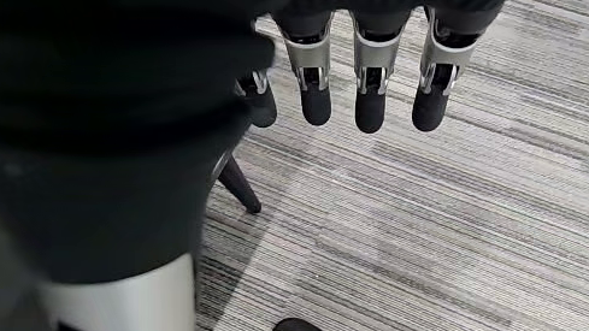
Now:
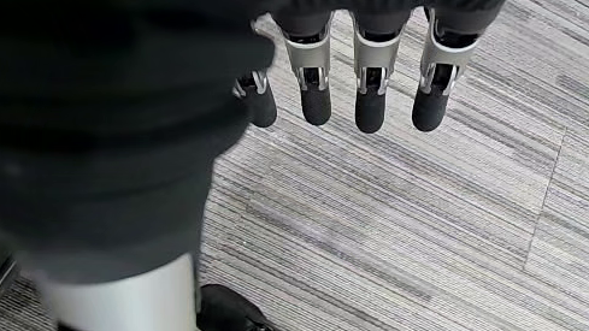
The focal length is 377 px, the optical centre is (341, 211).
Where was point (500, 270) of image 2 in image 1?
[584, 289]
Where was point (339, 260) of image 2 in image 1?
[409, 288]
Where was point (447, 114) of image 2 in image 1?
[504, 134]
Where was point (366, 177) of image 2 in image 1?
[427, 203]
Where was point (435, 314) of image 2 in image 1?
out of view
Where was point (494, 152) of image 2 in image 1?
[560, 166]
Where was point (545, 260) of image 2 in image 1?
out of view
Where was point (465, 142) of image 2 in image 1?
[527, 159]
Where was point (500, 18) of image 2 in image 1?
[547, 35]
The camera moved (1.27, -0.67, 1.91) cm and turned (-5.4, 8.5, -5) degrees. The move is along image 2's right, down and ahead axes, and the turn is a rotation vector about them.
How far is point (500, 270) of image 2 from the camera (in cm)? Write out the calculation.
Match in image 1: (584, 289)
Lens distortion: small
Corrected for the turn = (584, 289) rotated by (5.4, -8.5, 5) degrees = (503, 265)
Disparity in y = 265 − 270 = -5 px, too small to triangulate
Depth by eye ≈ 61.5 cm
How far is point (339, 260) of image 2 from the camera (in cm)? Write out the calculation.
Match in image 1: (409, 288)
Lens distortion: small
Corrected for the turn = (409, 288) rotated by (5.4, -8.5, 5) degrees = (347, 254)
Disparity in x = 347 − 339 = 8 px, too small to triangulate
Depth by eye ≈ 58.5 cm
